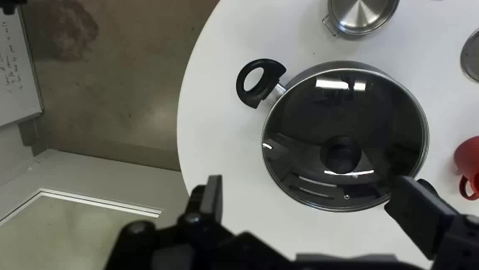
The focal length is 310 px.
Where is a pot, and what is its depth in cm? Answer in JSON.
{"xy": [339, 122], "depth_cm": 57.5}
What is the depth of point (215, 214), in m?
0.125
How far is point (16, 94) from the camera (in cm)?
162.0
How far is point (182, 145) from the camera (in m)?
0.690
